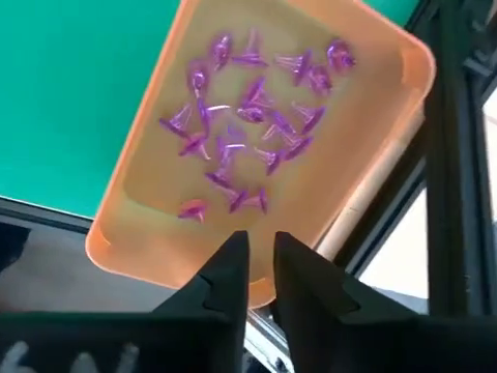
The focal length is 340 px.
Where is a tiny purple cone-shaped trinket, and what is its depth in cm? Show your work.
Position in the image: (295, 63)
Edge pixels: (292, 56), (298, 84)
Size in pixels = √((298 - 292)² + (84 - 56)²) = 29 px
Actual size ≈ 1.9 cm
Distance from the camera = focal length × actual size / size in pixels = 340 × 1.9 / 29 = 22.3 cm
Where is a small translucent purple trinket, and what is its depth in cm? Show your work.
Position in the image: (312, 114)
Edge pixels: (304, 134), (308, 108)
Size in pixels = √((308 - 304)² + (134 - 108)²) = 26 px
Actual size ≈ 1.9 cm
Distance from the camera = focal length × actual size / size in pixels = 340 × 1.9 / 26 = 24.8 cm
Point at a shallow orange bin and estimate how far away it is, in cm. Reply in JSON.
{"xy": [150, 247], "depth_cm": 24.2}
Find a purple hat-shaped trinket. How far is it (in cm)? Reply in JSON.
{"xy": [222, 42], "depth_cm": 21.2}
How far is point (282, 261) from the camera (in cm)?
9.0
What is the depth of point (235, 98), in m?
0.23
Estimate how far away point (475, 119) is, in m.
0.17
